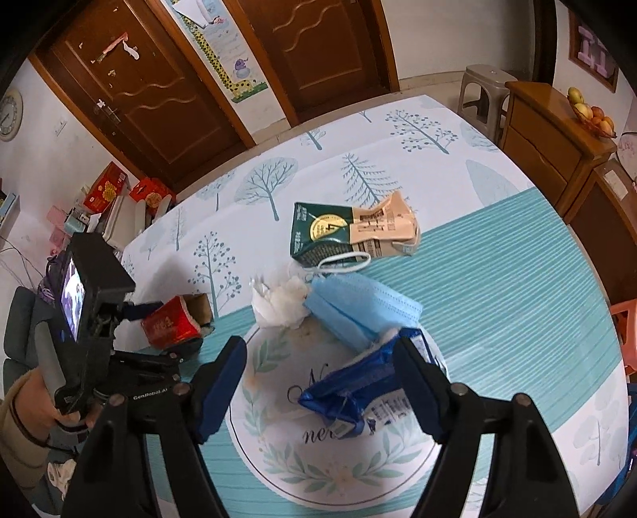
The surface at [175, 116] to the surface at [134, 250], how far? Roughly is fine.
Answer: Approximately 160 centimeters
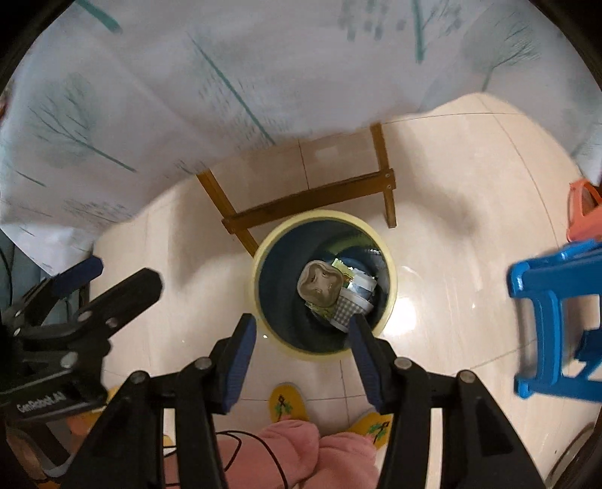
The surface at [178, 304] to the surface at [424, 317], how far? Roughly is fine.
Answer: Approximately 79 centimeters
